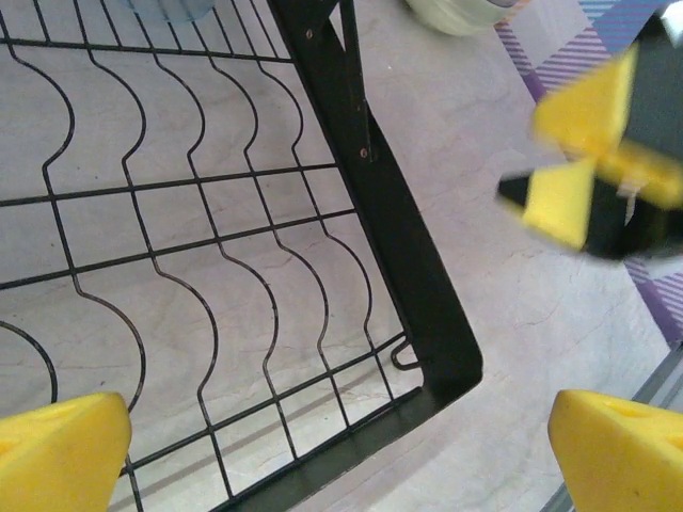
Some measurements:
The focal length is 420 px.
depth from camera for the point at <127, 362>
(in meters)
Approximately 0.207 meters
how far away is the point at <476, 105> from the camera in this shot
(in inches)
Approximately 18.7 inches
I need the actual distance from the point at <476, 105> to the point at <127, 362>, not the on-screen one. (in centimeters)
Approximately 43.9 centimeters
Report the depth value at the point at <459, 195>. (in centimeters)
Approximately 39.6 centimeters
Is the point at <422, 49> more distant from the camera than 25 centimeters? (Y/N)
Y
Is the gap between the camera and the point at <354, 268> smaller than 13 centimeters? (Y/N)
N
